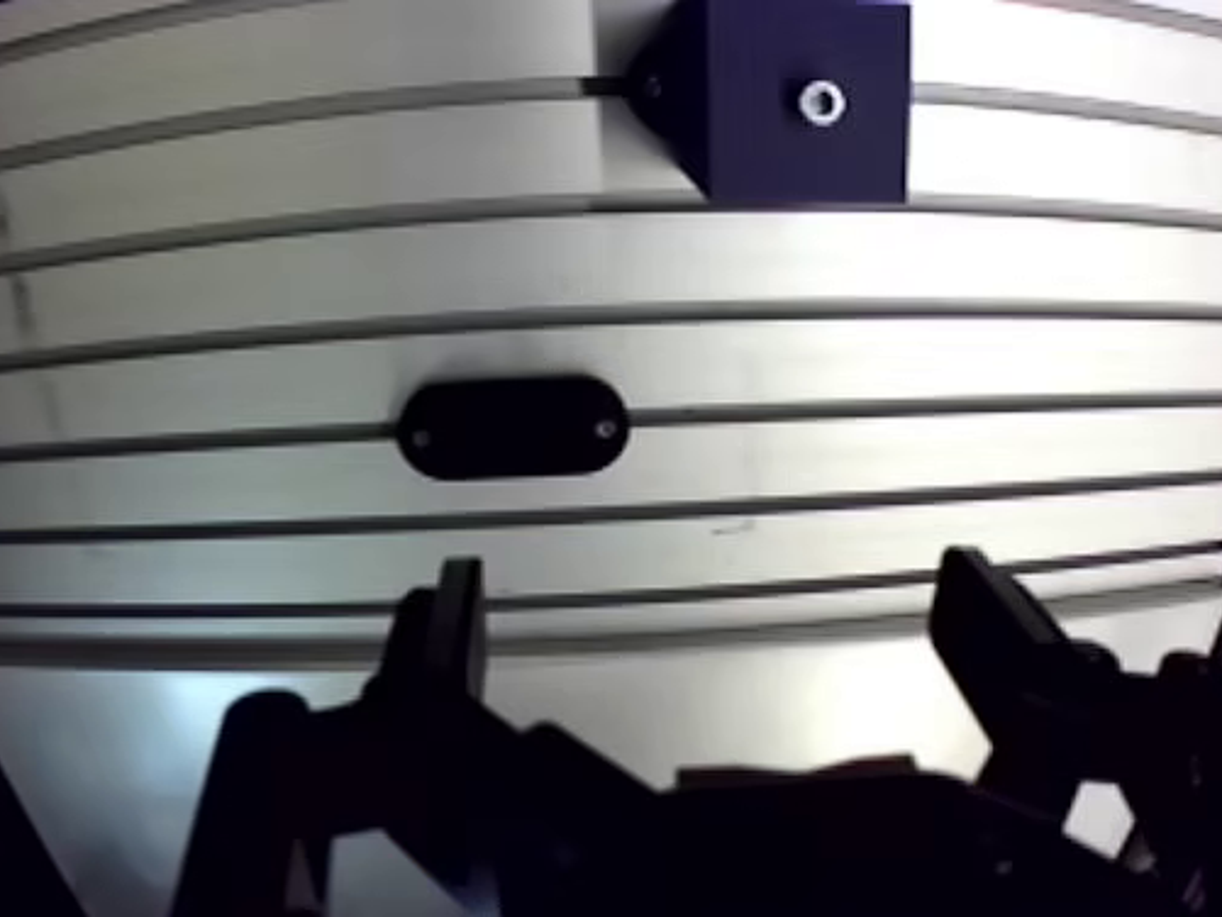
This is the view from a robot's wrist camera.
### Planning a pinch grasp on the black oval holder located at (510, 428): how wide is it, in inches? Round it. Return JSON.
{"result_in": 2}

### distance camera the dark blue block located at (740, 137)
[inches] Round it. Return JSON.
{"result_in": 12}

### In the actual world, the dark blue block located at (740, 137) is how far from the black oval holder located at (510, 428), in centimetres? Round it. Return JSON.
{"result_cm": 17}

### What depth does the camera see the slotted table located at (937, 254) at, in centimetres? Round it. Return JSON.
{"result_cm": 39}

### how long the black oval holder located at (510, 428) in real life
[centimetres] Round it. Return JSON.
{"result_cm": 11}

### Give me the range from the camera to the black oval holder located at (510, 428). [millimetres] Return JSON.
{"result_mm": 416}

